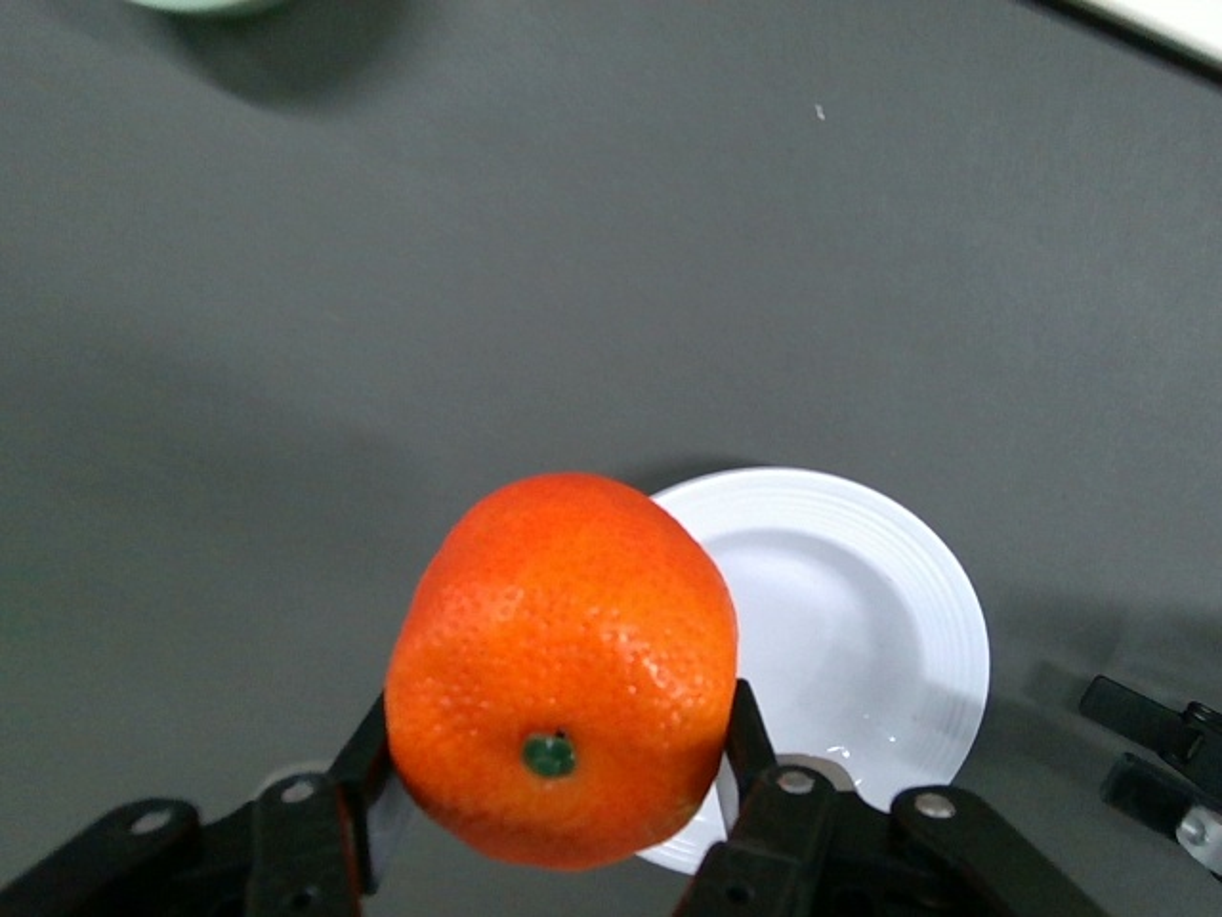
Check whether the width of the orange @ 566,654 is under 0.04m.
no
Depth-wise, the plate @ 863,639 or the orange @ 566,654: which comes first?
orange
